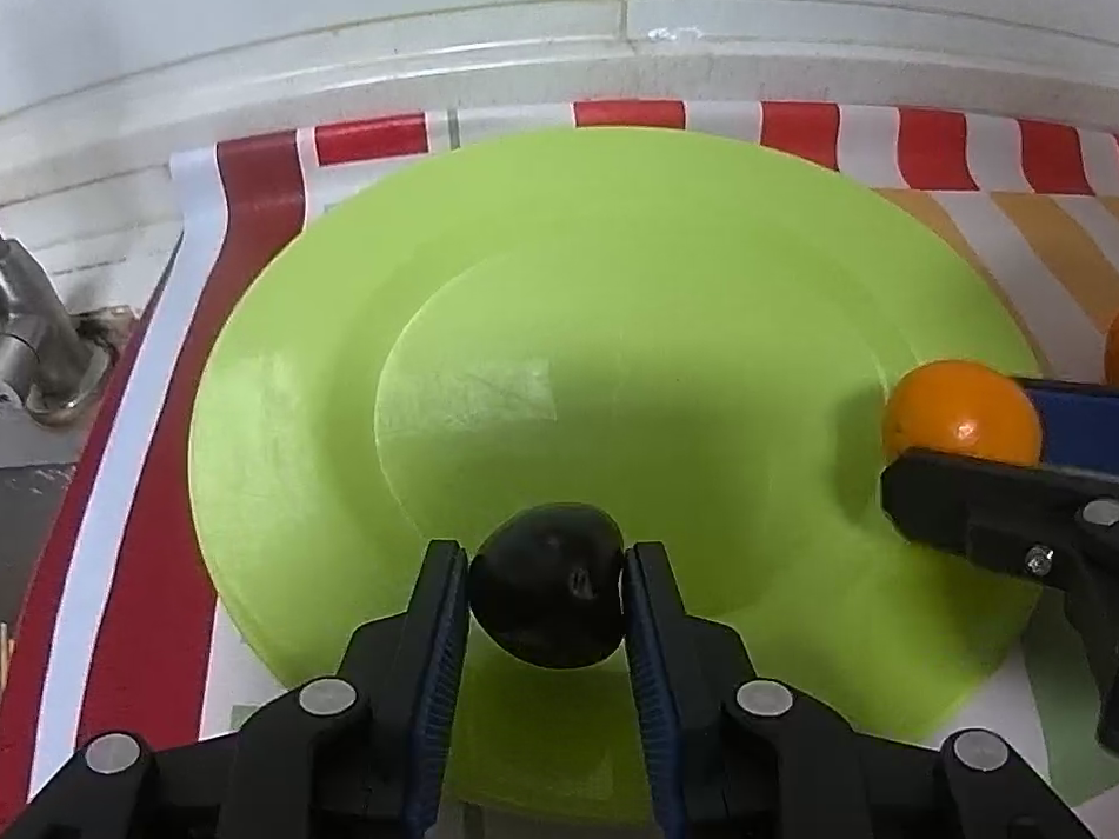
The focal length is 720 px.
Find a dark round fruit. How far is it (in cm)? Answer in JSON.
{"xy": [543, 580], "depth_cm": 10.8}
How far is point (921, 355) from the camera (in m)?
0.18
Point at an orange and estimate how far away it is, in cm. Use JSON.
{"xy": [948, 405], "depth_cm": 12.1}
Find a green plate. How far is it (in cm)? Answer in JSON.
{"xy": [667, 331], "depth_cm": 19.7}
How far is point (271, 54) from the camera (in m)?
0.24
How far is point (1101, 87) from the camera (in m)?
0.26
